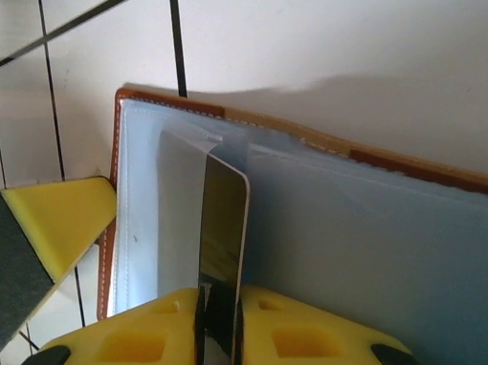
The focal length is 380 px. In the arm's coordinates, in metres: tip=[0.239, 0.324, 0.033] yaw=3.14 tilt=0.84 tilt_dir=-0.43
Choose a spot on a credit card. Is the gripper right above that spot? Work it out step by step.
Credit card: at (225, 240)
Where the gripper would land: (218, 306)
Offset right in the image ~ 0.002 m
Offset up in the image ~ 0.017 m
Image right, in the arm's axes = (cos(yaw), sin(yaw)) = (cos(3.14), sin(3.14)) = (-1.000, 0.002)
Image up, in the arm's axes = (-sin(yaw), cos(yaw)) = (-0.002, -1.000)
Move = offset right * image right + offset up * image up = 0.002 * (-1.000, 0.002) + 0.017 * (-0.002, -1.000) = (-0.002, -0.017) m
Goal = tip + move = (0.239, 0.324) + (-0.002, -0.017) = (0.237, 0.307) m
Distance to move = sqrt((-0.002)**2 + (-0.017)**2) = 0.017 m
Lined up (within 0.02 m)? 0.017 < 0.02, so yes
